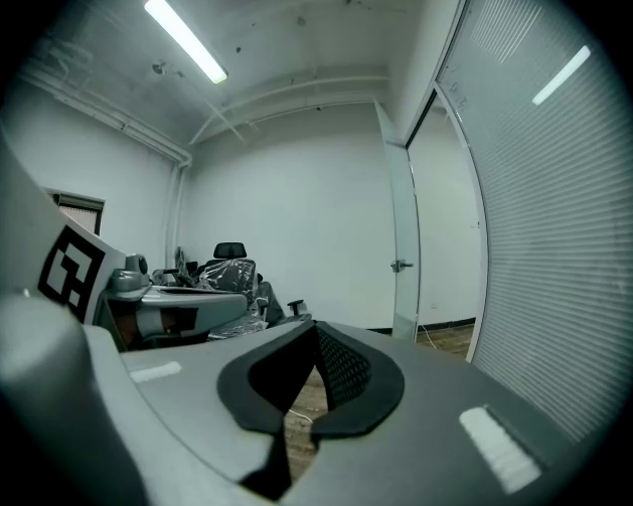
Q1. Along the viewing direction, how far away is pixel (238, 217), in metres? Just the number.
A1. 2.10

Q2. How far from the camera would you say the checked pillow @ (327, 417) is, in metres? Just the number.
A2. not in frame

